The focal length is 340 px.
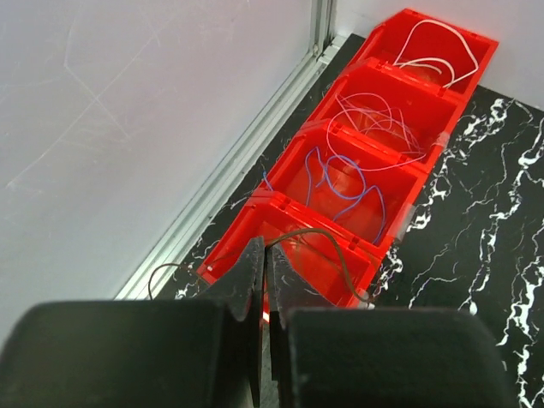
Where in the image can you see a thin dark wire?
(341, 255)

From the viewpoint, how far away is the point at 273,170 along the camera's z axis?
1.474 ft

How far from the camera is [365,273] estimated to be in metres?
0.349

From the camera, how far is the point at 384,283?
1.385 ft

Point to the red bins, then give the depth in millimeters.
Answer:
(293, 204), 385 millimeters

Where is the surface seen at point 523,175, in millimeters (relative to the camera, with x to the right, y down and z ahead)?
(356, -41, 467)

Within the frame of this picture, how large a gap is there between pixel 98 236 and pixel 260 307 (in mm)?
360

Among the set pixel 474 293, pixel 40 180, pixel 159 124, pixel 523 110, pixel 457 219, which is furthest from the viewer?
pixel 523 110

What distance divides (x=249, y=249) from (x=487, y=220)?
43.5 centimetres

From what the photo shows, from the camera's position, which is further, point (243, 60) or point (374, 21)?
point (374, 21)

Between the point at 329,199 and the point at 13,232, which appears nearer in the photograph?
the point at 13,232

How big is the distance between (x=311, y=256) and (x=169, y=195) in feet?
0.696

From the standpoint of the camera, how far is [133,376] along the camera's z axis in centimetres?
2.9

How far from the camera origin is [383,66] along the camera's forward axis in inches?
17.87

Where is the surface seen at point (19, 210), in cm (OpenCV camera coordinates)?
(-21.4, 0.5, 28.0)

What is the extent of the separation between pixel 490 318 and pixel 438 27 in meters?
0.405

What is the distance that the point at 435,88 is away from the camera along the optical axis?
433mm

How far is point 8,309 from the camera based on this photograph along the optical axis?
1.065ft

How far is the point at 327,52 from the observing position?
596 mm
